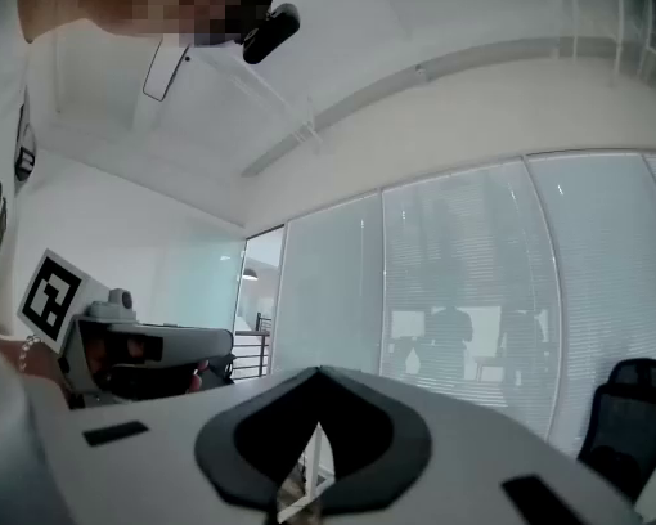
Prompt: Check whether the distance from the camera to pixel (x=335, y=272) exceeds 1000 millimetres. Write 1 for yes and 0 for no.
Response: 1

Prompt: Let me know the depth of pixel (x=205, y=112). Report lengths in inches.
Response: I'd estimate 72 inches.

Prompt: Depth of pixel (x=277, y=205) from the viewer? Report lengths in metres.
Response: 2.44 metres.

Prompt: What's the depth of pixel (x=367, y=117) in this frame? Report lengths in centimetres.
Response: Estimated at 194 centimetres.

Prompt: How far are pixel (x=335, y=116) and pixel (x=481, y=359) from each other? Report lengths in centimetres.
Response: About 286 centimetres apart.

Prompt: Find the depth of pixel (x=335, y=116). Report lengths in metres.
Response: I'd estimate 2.18 metres.

